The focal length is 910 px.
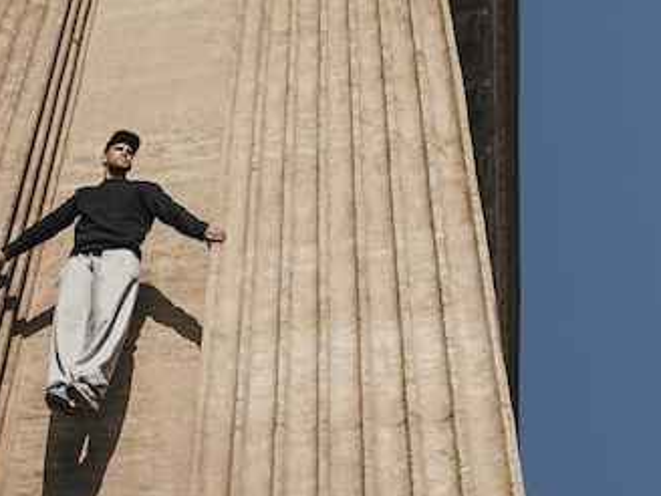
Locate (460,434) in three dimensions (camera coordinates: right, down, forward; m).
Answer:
(0.72, 1.03, 5.01)

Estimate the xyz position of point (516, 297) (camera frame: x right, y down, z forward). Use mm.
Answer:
(5576, 1487, 26770)

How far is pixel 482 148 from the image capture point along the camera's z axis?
898 inches

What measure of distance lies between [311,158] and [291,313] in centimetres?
126

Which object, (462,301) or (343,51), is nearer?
(462,301)

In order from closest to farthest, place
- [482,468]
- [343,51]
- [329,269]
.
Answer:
[482,468]
[329,269]
[343,51]

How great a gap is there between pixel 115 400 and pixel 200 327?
729 mm

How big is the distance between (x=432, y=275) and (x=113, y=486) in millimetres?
2430

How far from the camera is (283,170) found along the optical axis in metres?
6.55

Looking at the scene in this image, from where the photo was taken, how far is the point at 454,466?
4.92 m

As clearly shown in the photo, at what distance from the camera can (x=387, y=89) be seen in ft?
21.8

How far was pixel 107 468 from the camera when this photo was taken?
6127 mm

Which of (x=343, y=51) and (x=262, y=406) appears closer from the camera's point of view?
(x=262, y=406)

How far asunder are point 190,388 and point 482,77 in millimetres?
16526

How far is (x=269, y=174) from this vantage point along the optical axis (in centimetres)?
658

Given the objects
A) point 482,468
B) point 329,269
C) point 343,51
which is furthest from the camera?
point 343,51

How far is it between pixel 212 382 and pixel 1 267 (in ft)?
6.86

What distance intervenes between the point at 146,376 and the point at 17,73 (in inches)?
122

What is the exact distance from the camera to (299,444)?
17.3ft

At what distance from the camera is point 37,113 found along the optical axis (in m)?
7.66

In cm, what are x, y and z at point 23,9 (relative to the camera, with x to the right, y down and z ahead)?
(-271, -213, 845)

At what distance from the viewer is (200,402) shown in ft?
18.8
